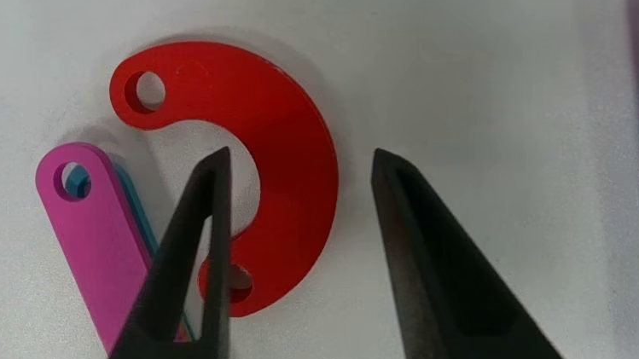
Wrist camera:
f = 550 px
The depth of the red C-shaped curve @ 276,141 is 12.8 cm.
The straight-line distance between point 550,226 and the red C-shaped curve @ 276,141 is 6.8 cm.
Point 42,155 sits 13.8 cm from the camera.
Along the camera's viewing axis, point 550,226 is 13.6 cm out.
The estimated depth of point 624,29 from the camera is 12.9 cm.
